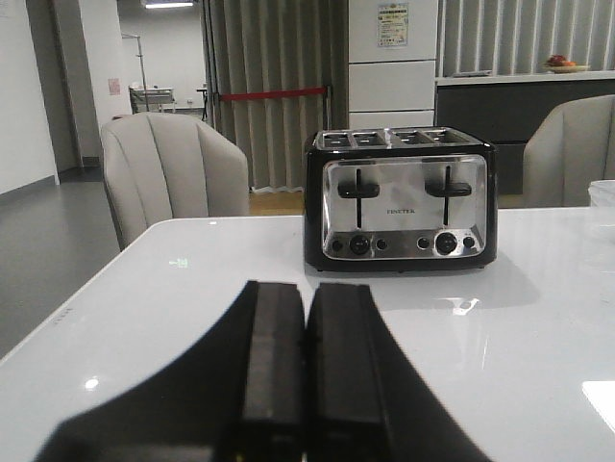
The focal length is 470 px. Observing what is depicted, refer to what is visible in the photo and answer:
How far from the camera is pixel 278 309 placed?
103 mm

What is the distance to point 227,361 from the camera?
0.268 feet

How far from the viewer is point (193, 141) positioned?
5.174 feet

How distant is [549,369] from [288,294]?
1.365ft

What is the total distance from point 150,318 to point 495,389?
38.1 cm

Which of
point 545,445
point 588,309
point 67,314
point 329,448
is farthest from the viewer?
point 67,314

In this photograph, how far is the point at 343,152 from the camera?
61.3 centimetres

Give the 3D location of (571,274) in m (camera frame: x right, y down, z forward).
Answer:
(0.347, 0.086, 0.626)

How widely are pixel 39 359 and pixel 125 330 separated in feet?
0.28

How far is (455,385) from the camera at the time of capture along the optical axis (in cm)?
41.8

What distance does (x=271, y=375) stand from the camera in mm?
81

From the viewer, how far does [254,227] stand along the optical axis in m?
0.87

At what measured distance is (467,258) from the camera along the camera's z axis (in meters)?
0.63

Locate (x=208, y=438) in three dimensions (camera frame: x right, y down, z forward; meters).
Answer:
(-0.013, 0.029, 0.061)

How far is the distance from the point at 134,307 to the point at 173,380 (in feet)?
1.82

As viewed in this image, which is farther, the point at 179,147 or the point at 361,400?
the point at 179,147

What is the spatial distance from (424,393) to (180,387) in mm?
39

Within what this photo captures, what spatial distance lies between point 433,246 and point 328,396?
575 mm

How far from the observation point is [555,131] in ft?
5.25

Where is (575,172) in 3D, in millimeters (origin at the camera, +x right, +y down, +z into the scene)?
(903, -124, 1609)

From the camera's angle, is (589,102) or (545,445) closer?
(545,445)

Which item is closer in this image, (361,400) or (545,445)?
(361,400)

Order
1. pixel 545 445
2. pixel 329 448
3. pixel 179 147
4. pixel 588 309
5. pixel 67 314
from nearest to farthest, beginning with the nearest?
pixel 329 448
pixel 545 445
pixel 588 309
pixel 67 314
pixel 179 147
